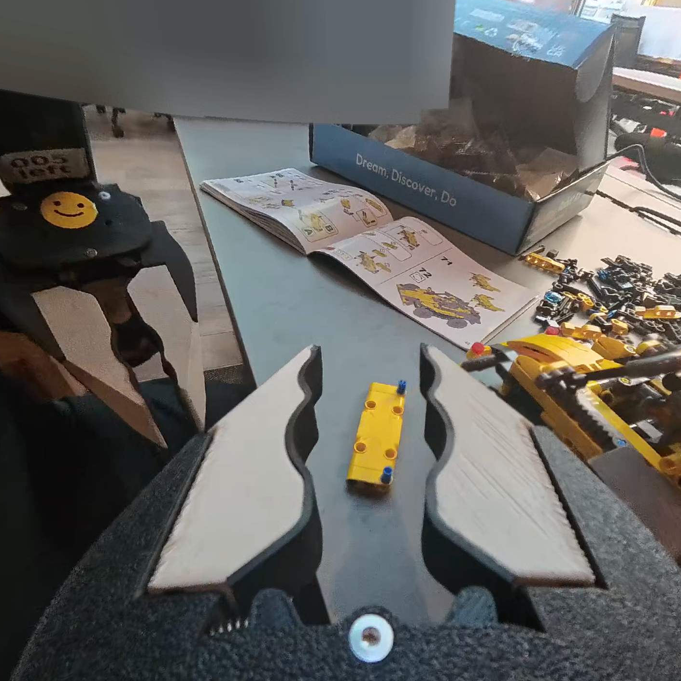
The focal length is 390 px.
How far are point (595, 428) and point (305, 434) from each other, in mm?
Looks like 141 millimetres.

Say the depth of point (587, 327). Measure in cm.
Looks like 30.8 centimetres.

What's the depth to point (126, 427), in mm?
315 millimetres.

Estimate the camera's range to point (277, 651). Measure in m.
0.046 metres from the camera.

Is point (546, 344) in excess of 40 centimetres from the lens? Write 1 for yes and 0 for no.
0

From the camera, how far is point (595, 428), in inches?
The depth is 6.5 inches.

